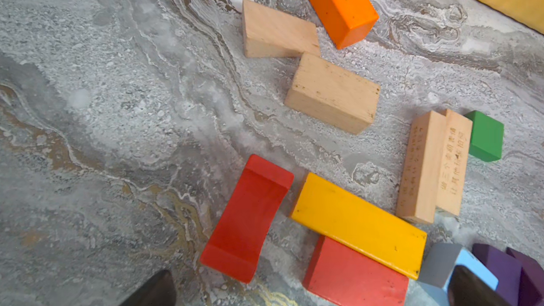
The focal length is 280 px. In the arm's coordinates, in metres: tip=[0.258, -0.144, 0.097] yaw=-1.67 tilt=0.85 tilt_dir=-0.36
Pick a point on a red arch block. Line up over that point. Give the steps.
Red arch block: pixel (231, 253)
Going straight down, the gripper lands at: (274, 256)
Gap right in the picture ~ -0.027 m
Gap up in the picture ~ 0.004 m
Picture right, in the arm's axes = (cos(yaw), sin(yaw)) = (cos(-1.67), sin(-1.67)) = (-0.099, -0.995)
Picture up, in the arm's axes = (-sin(yaw), cos(yaw)) = (0.995, -0.099)
Move = gap right * picture right + gap up * picture up = -0.027 * (-0.099, -0.995) + 0.004 * (0.995, -0.099) = (0.007, 0.026) m
Goal = tip + move = (0.258, -0.144) + (0.007, 0.026) = (0.265, -0.118) m
Length of the move = sqrt(0.007**2 + 0.026**2) = 0.027 m
Lined up already (within 0.02 m)? 0.027 >= 0.02, so no
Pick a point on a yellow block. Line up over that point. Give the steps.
Yellow block: pixel (328, 210)
Going straight down, the gripper lands at: (274, 256)
Gap right in the picture ~ 0.031 m
Gap up in the picture ~ 0.025 m
Picture right, in the arm's axes = (cos(yaw), sin(yaw)) = (cos(-1.67), sin(-1.67)) = (-0.099, -0.995)
Picture up, in the arm's axes = (-sin(yaw), cos(yaw)) = (0.995, -0.099)
Move = gap right * picture right + gap up * picture up = 0.031 * (-0.099, -0.995) + 0.025 * (0.995, -0.099) = (0.022, -0.033) m
Goal = tip + move = (0.258, -0.144) + (0.022, -0.033) = (0.280, -0.177) m
Length of the move = sqrt(0.022**2 + (-0.033)**2) = 0.040 m
Lined up already (within 0.02 m)? 0.040 >= 0.02, so no
